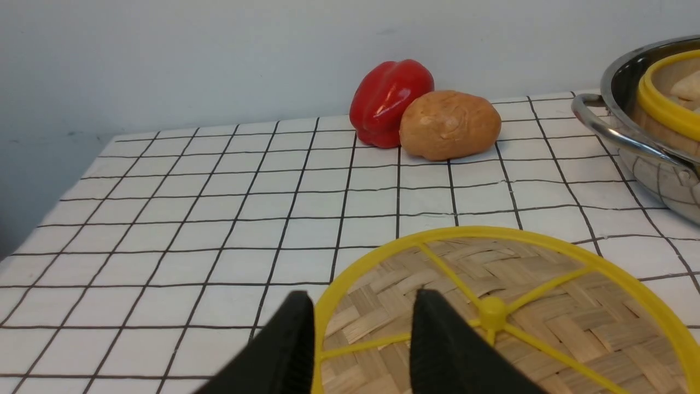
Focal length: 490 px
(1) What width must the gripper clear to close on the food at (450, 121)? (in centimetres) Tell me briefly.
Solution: The real-world width of the food at (450, 121) is close to 5.8 centimetres.
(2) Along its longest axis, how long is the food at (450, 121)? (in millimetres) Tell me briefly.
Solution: A ruler laid along the food at (450, 121) would read about 86 millimetres.
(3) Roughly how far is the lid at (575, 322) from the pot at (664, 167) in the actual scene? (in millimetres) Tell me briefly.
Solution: Taking depth into account, the lid at (575, 322) and the pot at (664, 167) are 129 millimetres apart.
